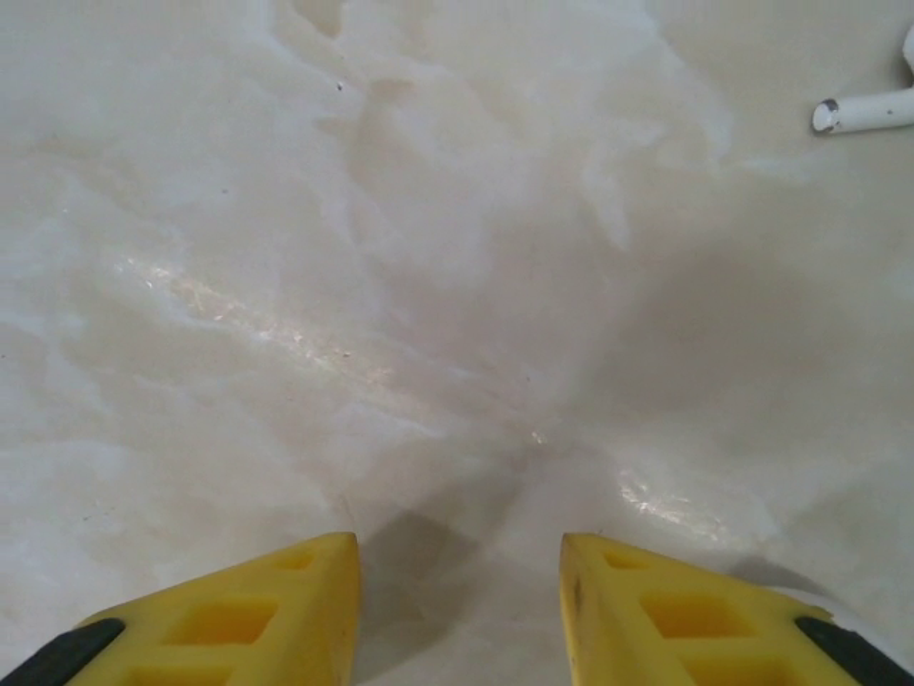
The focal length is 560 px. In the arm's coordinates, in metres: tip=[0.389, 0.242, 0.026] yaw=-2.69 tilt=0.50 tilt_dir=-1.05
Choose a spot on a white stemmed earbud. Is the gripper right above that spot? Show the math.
White stemmed earbud: pixel (883, 110)
Spot straight below the gripper: (468, 531)
Gap right in the picture ≈ 0.081 m
Gap up in the picture ≈ 0.080 m
Picture right, in the arm's axes = (cos(yaw), sin(yaw)) = (cos(-2.69), sin(-2.69)) = (-0.900, -0.436)
Picture up, in the arm's axes = (-sin(yaw), cos(yaw)) = (0.436, -0.900)
Move = gap right * picture right + gap up * picture up = 0.081 * (-0.900, -0.436) + 0.080 * (0.436, -0.900) = (-0.038, -0.107) m
New position = tip + move = (0.389, 0.242) + (-0.038, -0.107) = (0.351, 0.135) m
Distance to move = sqrt((-0.038)^2 + (-0.107)^2) = 0.114 m
Lined up (within 0.02 m)? 0.114 >= 0.02, so no
